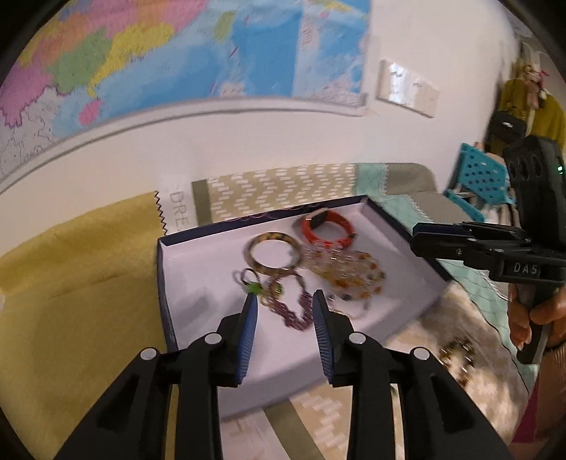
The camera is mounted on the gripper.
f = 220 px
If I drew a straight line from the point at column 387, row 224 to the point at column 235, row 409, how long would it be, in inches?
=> 11.6 in or so.
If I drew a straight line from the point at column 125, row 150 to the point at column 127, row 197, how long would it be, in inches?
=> 2.7 in or so.
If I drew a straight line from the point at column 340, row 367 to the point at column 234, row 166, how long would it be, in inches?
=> 11.6 in or so.
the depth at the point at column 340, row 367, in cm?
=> It's 6.6 cm away.
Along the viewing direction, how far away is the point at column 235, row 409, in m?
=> 0.124 m or so.
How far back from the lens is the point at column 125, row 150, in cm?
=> Around 20.3 cm.
